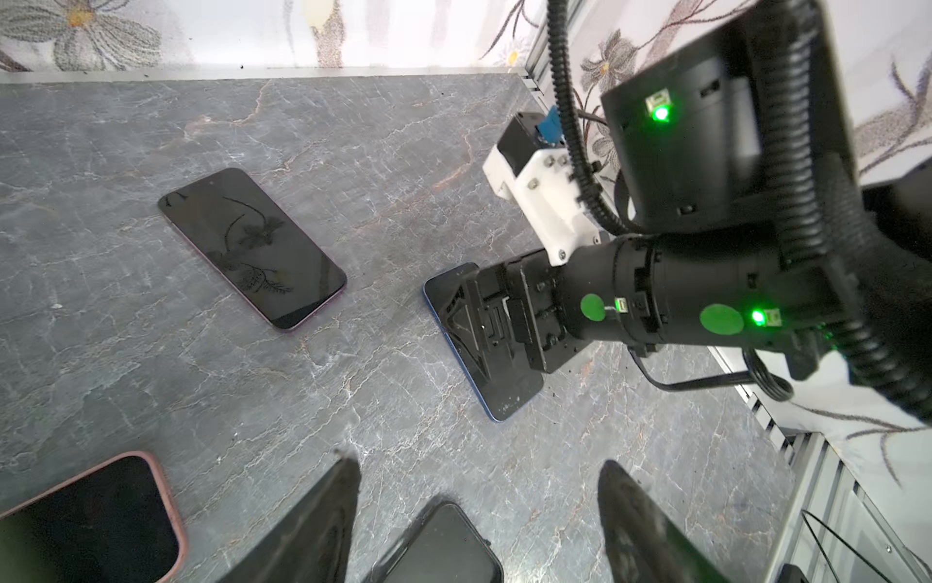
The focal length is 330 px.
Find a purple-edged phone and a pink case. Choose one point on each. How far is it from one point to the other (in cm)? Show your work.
Purple-edged phone: pixel (253, 247), depth ≈ 27.5 cm
Pink case: pixel (91, 515), depth ≈ 18.3 cm
Offset across the image ≈ 15.4 cm
Depth offset = 27.5 - 18.3 = 9.2 cm
Straight-line distance = √(offset across the image² + depth offset²) = √(15.4² + 9.2²) = 17.9 cm
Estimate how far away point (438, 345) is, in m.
0.312
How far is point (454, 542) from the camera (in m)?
0.252
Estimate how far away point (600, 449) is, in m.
0.333
